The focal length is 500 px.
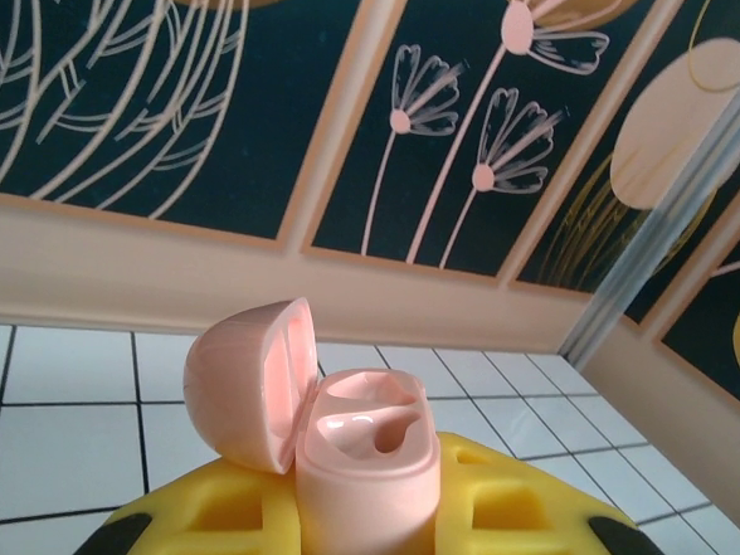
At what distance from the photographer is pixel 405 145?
0.556 meters

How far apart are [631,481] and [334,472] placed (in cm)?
69.6

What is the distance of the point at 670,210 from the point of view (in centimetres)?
80.4

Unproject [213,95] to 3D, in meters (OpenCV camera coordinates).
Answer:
(-0.141, -0.165, 0.446)

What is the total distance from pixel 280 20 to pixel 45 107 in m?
0.208

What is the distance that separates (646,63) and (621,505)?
545 millimetres

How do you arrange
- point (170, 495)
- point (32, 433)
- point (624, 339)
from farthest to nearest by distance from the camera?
point (624, 339), point (32, 433), point (170, 495)

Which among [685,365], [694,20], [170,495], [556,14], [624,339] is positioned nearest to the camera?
[170,495]

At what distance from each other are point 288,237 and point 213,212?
8.9 cm

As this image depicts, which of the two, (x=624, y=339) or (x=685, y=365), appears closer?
(x=685, y=365)

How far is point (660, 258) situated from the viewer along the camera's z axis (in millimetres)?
823

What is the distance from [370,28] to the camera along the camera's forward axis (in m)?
0.470

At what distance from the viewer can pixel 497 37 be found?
1.736 feet

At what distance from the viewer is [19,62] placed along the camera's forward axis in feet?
1.234

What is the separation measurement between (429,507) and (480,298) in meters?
0.711

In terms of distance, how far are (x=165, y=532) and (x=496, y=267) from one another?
0.707 metres

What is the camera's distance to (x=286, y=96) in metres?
0.472

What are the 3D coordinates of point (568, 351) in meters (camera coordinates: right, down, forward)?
(0.367, 0.137, 0.925)

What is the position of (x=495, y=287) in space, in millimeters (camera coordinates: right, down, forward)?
(189, 15, 757)

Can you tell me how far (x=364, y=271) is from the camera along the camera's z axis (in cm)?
63.3

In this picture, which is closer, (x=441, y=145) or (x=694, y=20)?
(x=441, y=145)

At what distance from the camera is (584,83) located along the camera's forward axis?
0.612 metres

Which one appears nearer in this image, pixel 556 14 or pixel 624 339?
pixel 556 14
